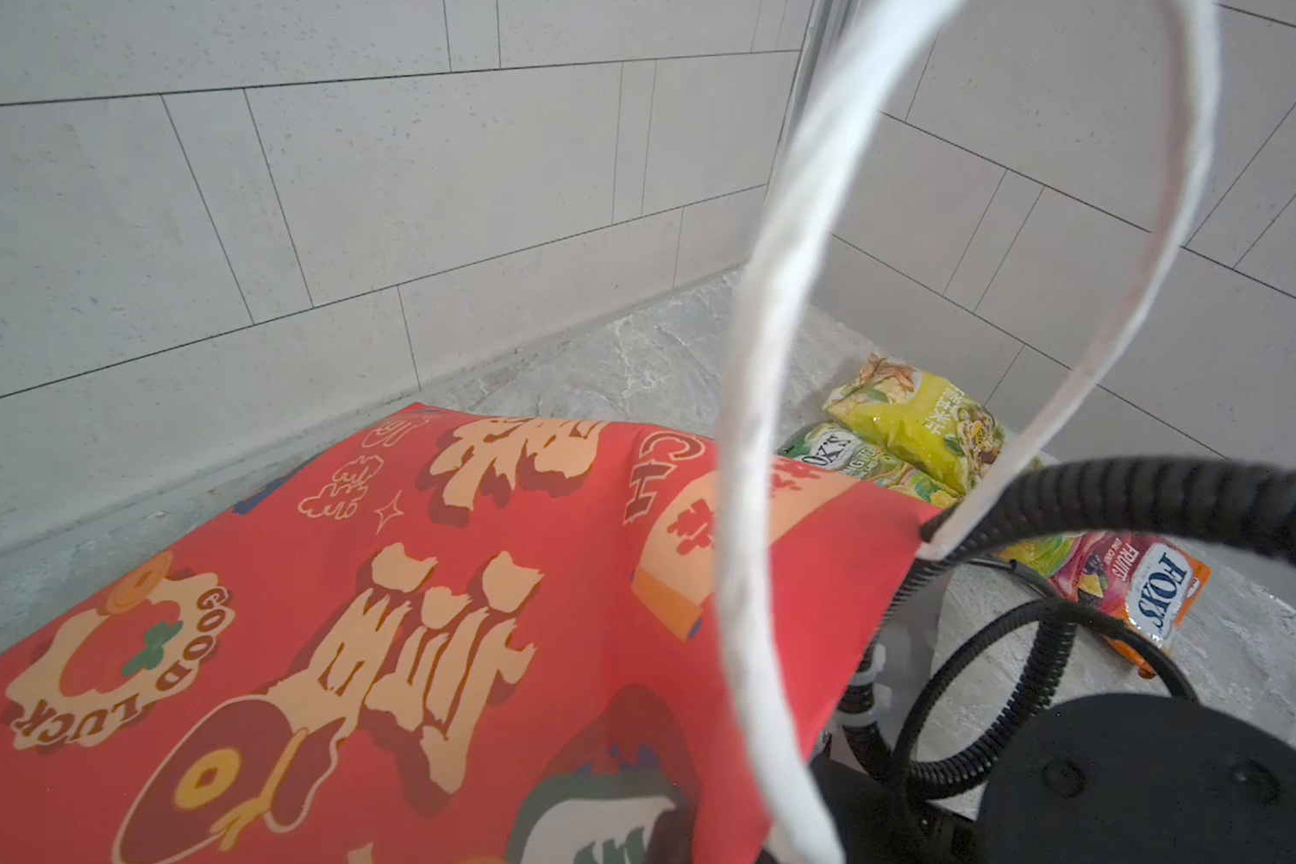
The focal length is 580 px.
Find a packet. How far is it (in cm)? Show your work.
Location: (825, 447)
Opposite edges: (795, 435), (936, 481)
Size in pixels = √((936 − 795)² + (481 − 435)²) = 148 px
True size ≈ 12.1 cm
Depth = focal length × true size / size in pixels = 580 × 12.1 / 148 = 47.4 cm
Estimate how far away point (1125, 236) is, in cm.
52.8
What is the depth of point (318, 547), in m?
0.217
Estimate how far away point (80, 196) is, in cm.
29.6
